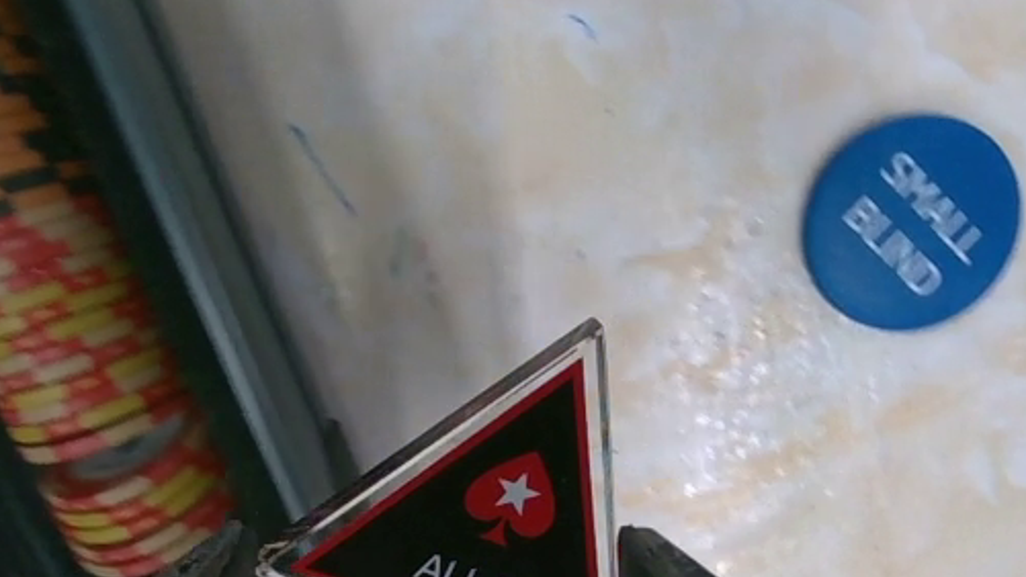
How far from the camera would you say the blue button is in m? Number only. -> 0.201
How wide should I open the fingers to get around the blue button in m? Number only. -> 0.049
